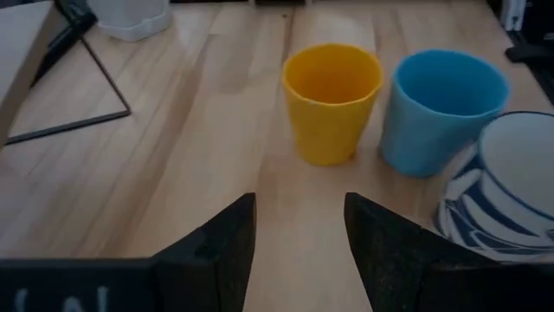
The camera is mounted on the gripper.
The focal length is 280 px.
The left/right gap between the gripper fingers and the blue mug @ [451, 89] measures 15.5 centimetres right.
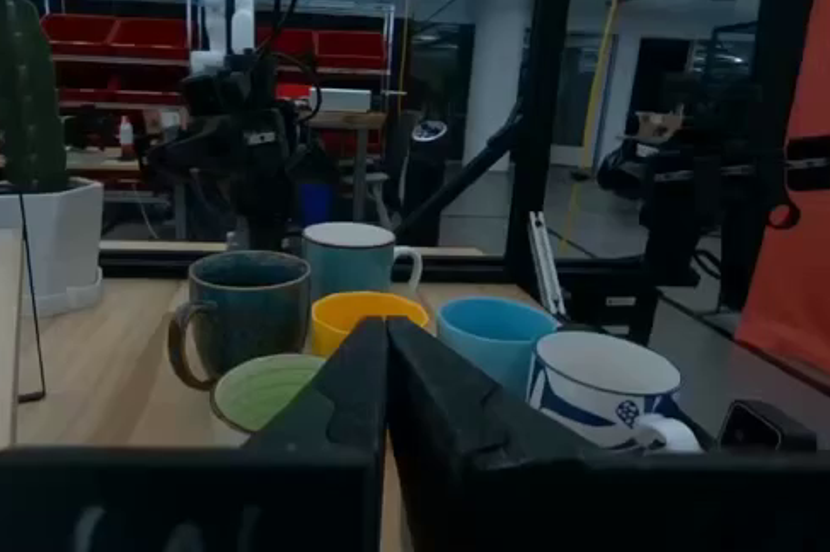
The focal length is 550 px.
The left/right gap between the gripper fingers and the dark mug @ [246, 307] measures 8.4 centimetres left.
